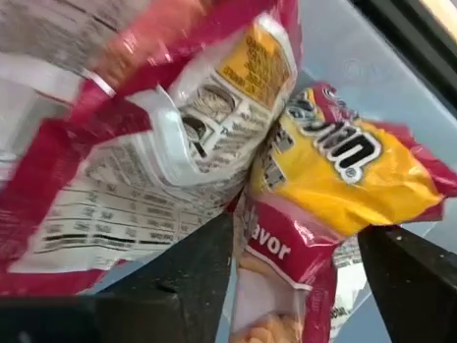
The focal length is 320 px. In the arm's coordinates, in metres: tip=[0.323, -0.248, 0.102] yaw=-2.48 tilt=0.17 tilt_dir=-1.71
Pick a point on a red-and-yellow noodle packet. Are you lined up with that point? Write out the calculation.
Red-and-yellow noodle packet: pixel (355, 172)
Going straight down, the gripper lands at: (304, 229)
Gap right in the image: about 0.011 m
Gap up in the image: about 0.023 m
Image right, in the arm's axes = (cos(yaw), sin(yaw)) = (cos(-2.48), sin(-2.48)) = (-0.789, -0.614)
Image up, in the arm's axes = (-sin(yaw), cos(yaw)) = (0.614, -0.789)
Move = gap right * image right + gap up * image up = 0.011 * (-0.789, -0.614) + 0.023 * (0.614, -0.789) = (0.005, -0.025) m
Goal = tip + move = (0.323, -0.248) + (0.005, -0.025) = (0.328, -0.273) m
Length of the move = sqrt(0.005^2 + (-0.025)^2) = 0.025 m
Lined up (within 0.02 m)? 0.025 >= 0.02, so no
